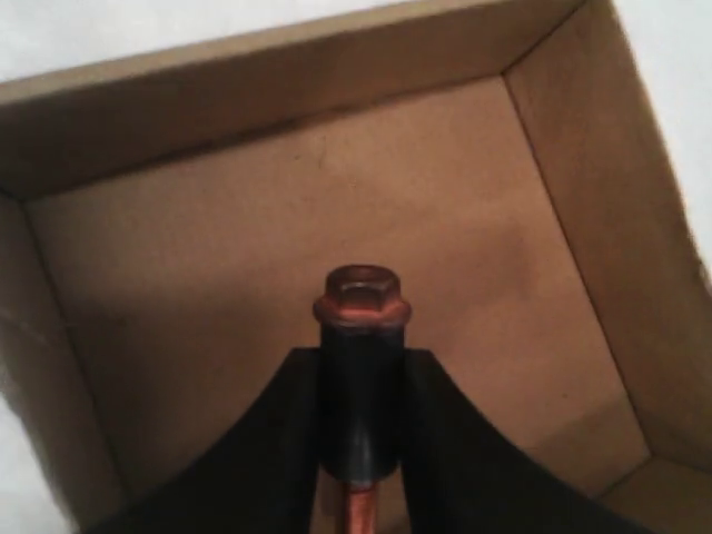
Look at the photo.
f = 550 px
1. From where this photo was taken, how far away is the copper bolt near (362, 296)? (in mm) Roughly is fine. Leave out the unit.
105
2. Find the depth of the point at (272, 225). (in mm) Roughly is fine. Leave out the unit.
156
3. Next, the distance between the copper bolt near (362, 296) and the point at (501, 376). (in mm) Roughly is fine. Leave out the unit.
85
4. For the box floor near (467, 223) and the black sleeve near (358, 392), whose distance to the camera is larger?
box floor
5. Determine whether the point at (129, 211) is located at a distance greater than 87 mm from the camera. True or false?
True
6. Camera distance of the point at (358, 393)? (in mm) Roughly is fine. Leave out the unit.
105
